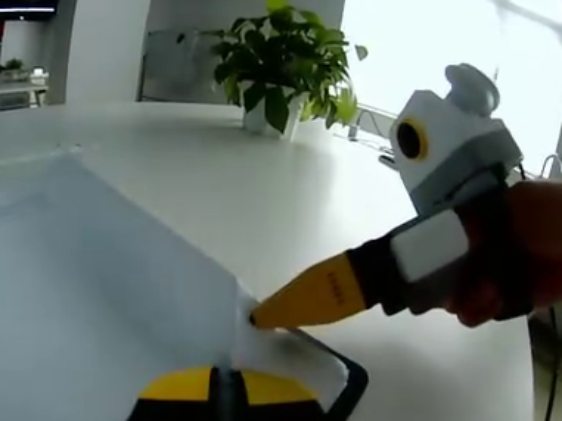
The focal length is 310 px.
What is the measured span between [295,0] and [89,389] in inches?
115.36

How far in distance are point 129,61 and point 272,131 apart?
2.463 metres

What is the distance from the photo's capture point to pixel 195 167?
1.293 ft

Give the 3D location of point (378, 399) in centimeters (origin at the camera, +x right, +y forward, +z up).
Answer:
(5.3, 13.0, -9.2)

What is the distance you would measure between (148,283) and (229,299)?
4.7 centimetres

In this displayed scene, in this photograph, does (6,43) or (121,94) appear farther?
(6,43)

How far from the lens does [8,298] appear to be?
112 millimetres

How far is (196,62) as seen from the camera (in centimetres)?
285.9

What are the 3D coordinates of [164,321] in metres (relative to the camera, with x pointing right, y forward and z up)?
(-0.056, 0.137, -0.055)

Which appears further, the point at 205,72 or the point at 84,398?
the point at 205,72

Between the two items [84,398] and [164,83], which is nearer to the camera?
[84,398]

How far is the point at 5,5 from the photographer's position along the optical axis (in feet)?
10.499

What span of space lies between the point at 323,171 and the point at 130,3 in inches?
108.58

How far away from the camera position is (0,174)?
0.245 meters

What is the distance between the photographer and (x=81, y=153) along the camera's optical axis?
1.175 feet

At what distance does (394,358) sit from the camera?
0.523 feet

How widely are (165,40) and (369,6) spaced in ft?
6.993

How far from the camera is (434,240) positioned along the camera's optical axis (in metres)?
0.114

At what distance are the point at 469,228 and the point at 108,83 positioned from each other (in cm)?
295.5

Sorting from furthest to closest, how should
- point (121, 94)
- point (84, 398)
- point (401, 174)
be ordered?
point (121, 94) > point (401, 174) > point (84, 398)

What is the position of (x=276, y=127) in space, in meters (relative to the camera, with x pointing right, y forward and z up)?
(-0.006, 0.642, 0.176)

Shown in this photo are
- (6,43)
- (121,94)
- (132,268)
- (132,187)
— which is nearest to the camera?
(132,268)

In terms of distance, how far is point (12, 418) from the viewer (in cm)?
6.4
